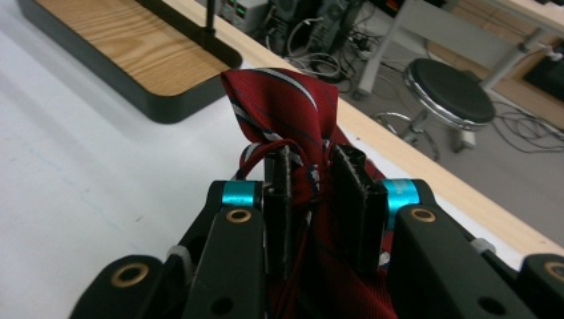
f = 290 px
Q: In this picture, how far from the camera is the point at (112, 226)?
A. 9.0 cm B. 17.2 cm
A: B.
Q: What is the distance between the camera and the point at (358, 89)?
A. 146.7 cm B. 230.8 cm
A: A.
Q: distance from camera to the point at (491, 45)?
A. 69.4 cm B. 144.9 cm
A: B.
Q: Which is at a greater distance from the camera, the point at (241, 231) or the point at (209, 85)?
A. the point at (241, 231) B. the point at (209, 85)
A: B.
